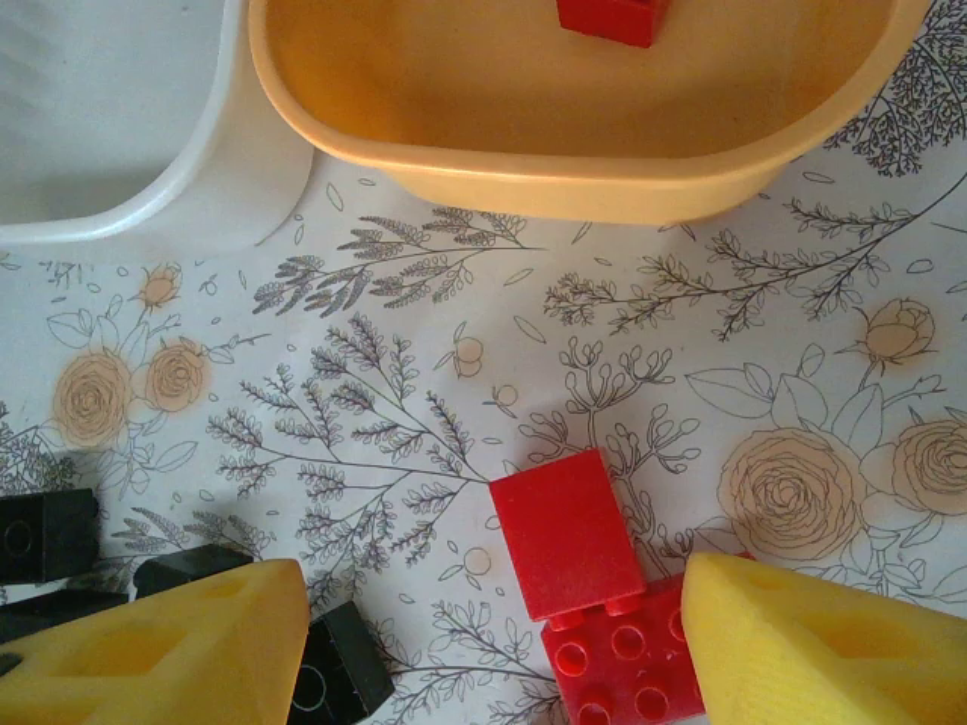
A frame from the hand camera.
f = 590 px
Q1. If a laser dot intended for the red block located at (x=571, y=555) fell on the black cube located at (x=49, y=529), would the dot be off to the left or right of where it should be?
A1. left

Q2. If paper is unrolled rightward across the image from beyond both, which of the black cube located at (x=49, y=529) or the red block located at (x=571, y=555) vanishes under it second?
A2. the red block

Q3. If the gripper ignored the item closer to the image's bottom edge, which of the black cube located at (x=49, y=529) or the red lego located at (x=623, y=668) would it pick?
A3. the black cube

